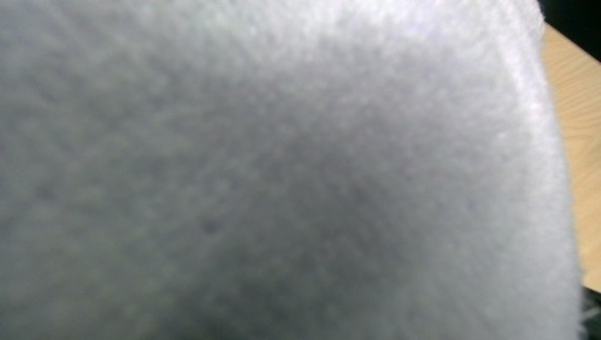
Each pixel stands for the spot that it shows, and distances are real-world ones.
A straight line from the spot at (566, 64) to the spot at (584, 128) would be 153 millimeters long.
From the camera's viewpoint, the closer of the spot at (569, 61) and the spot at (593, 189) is the spot at (593, 189).
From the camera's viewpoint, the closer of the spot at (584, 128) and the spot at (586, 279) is the spot at (586, 279).
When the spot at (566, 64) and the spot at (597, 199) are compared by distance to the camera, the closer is the spot at (597, 199).
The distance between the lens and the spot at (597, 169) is 379 millimeters.
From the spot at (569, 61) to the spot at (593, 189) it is 274 millimeters.
